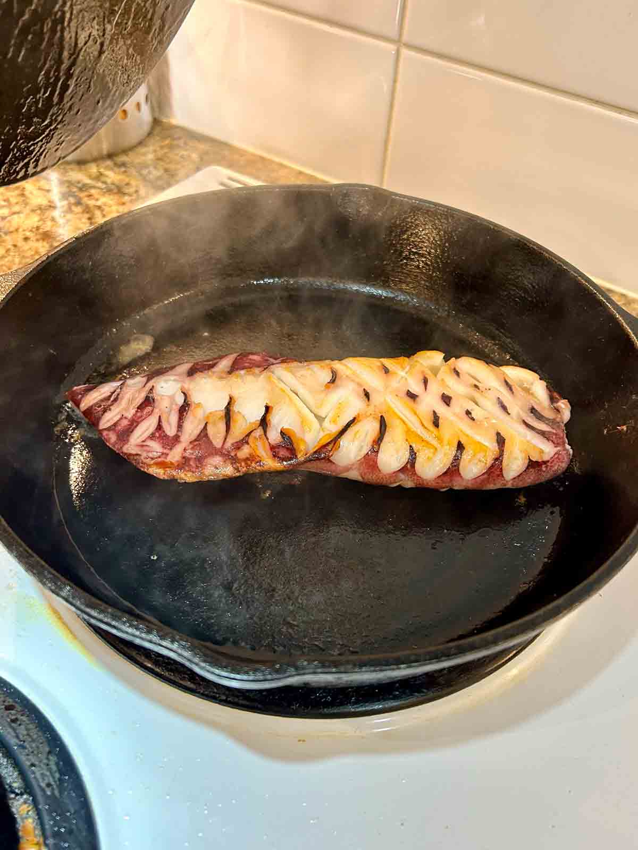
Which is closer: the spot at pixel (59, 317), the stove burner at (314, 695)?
The stove burner at (314, 695)
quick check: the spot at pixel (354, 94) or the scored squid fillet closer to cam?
The scored squid fillet
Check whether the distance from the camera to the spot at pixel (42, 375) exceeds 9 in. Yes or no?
Yes
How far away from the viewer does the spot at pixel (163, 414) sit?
19 in
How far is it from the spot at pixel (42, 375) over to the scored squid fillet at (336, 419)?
6 in
